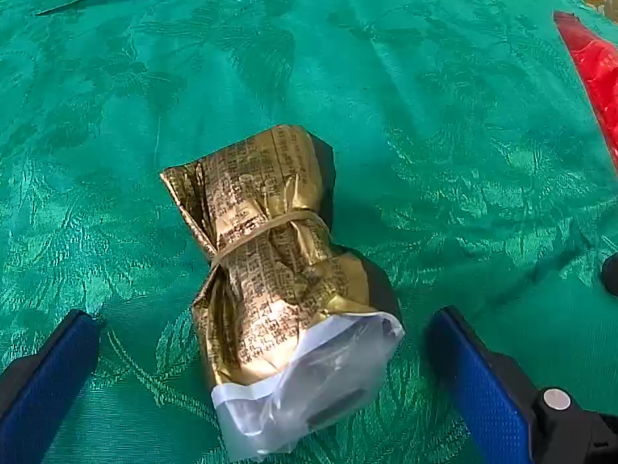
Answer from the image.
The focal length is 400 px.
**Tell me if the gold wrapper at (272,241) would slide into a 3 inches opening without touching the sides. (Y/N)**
Y.

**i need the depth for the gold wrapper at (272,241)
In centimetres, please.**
9.7 centimetres.

